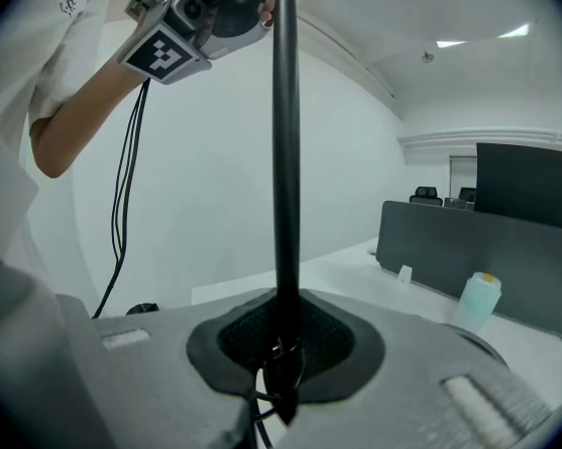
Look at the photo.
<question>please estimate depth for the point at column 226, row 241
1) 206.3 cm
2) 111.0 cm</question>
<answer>2) 111.0 cm</answer>
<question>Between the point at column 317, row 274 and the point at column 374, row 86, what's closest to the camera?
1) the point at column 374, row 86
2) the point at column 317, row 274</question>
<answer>2) the point at column 317, row 274</answer>
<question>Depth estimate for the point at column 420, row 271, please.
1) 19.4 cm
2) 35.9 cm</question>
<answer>2) 35.9 cm</answer>
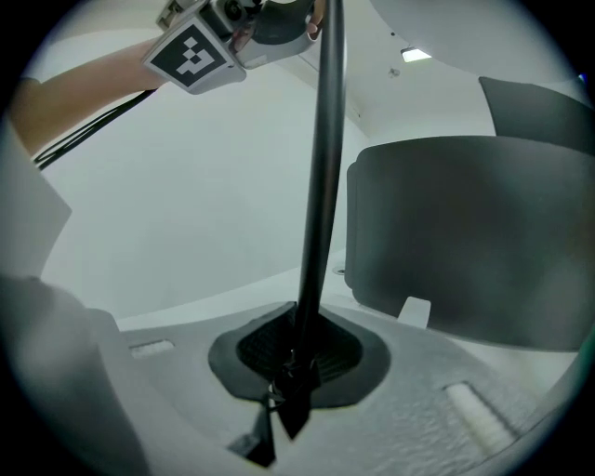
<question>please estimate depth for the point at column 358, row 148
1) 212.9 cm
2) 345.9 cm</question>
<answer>1) 212.9 cm</answer>
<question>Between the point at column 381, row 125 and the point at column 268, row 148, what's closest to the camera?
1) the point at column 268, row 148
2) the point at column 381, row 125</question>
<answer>1) the point at column 268, row 148</answer>
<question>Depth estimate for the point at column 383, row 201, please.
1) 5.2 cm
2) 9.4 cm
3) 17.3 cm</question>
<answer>3) 17.3 cm</answer>
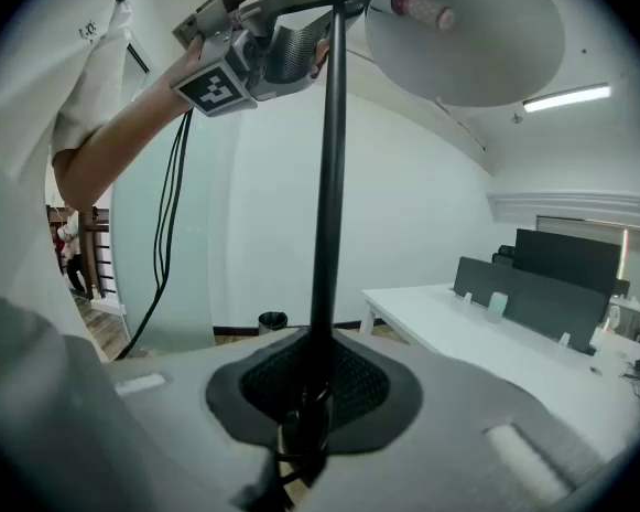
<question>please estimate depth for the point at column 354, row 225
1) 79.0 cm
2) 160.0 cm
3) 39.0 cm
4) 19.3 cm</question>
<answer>2) 160.0 cm</answer>
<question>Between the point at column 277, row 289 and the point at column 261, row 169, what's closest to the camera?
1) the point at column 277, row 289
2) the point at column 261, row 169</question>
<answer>2) the point at column 261, row 169</answer>
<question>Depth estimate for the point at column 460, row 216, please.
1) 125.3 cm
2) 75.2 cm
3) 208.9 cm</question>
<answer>3) 208.9 cm</answer>
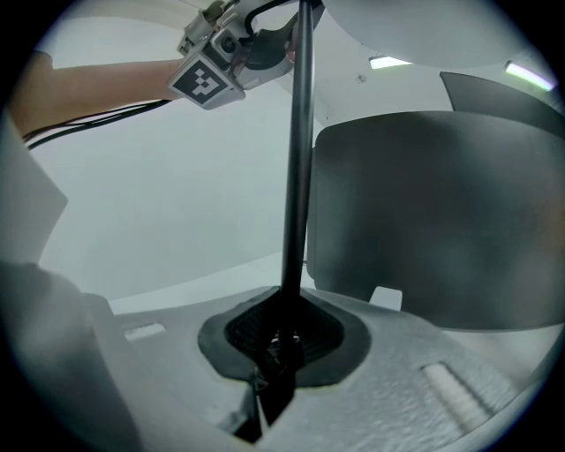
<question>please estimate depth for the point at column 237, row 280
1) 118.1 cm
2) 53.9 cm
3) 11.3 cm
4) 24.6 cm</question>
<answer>4) 24.6 cm</answer>
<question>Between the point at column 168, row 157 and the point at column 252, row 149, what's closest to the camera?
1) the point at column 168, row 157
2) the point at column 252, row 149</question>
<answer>1) the point at column 168, row 157</answer>
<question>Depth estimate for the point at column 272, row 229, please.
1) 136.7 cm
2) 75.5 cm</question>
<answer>1) 136.7 cm</answer>
